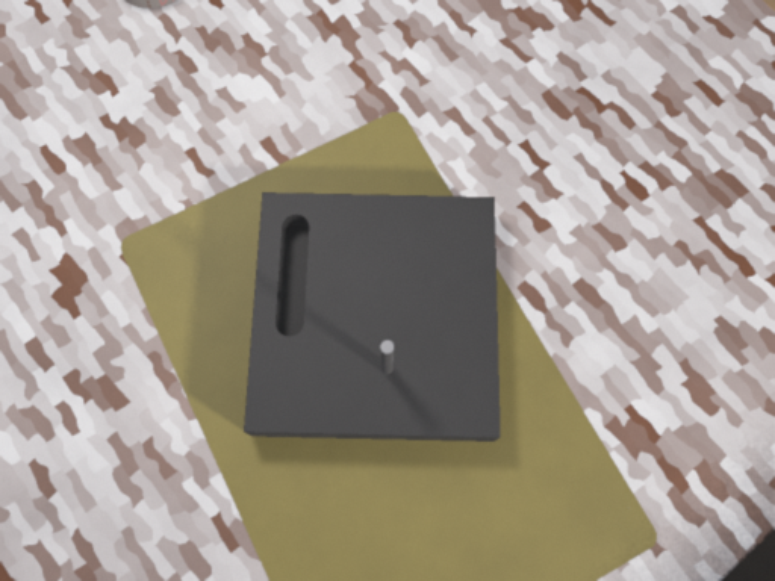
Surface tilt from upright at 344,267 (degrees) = 90
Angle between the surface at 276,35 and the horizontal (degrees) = 0
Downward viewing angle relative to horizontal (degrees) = 73
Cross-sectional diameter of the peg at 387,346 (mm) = 7
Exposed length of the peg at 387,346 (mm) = 68
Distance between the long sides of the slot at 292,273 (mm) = 19
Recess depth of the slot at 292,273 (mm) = 20
